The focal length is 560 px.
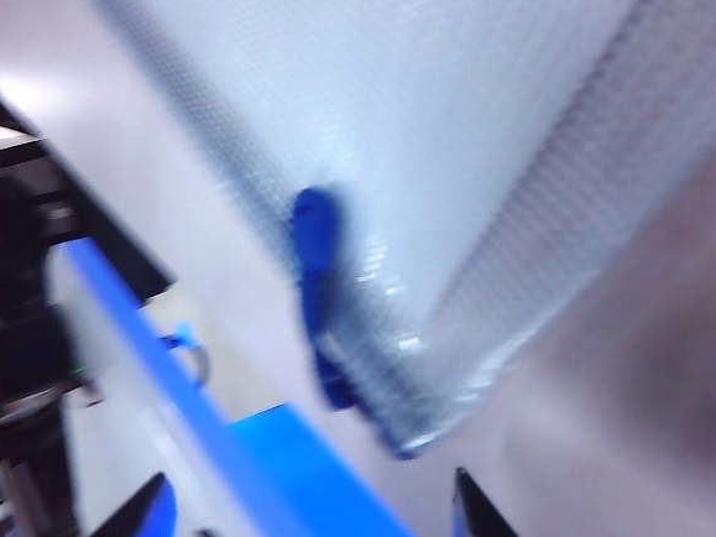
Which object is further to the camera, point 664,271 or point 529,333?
point 529,333

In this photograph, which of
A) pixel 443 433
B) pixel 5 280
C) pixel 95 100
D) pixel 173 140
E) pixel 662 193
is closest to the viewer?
pixel 662 193

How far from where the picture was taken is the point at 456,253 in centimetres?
12.0

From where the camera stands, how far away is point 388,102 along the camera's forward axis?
12.3cm

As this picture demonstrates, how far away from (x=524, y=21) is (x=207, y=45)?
11.7 cm

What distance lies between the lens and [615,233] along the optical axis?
0.301 ft

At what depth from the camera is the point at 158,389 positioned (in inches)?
13.77

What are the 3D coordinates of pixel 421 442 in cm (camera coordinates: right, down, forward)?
(1.6, 4.3, 14.0)

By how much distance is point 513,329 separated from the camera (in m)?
0.11

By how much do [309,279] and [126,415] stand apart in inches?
12.03

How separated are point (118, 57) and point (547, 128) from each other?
0.21 meters

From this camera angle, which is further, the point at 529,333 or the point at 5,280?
the point at 5,280

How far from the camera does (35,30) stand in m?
0.33

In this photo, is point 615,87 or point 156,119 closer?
point 615,87

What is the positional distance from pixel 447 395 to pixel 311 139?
7.4cm

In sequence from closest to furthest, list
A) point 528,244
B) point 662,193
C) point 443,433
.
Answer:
1. point 662,193
2. point 528,244
3. point 443,433

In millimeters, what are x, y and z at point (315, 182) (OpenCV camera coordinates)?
(-11, -23, 153)

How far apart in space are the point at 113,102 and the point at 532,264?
223 mm

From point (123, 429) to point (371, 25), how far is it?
37.5 cm

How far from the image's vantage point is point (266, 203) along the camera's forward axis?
0.18m

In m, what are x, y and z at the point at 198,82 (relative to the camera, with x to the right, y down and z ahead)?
(-0.053, -0.062, 0.189)

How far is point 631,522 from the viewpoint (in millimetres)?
105

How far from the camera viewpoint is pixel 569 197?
0.10 m
